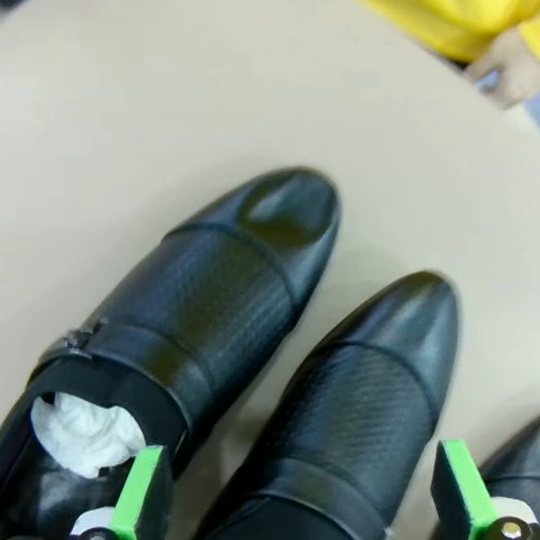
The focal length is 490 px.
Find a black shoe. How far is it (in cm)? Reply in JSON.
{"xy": [315, 494], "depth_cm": 18.9}
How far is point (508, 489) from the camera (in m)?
0.26
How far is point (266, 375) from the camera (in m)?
0.28
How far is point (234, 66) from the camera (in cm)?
30.5
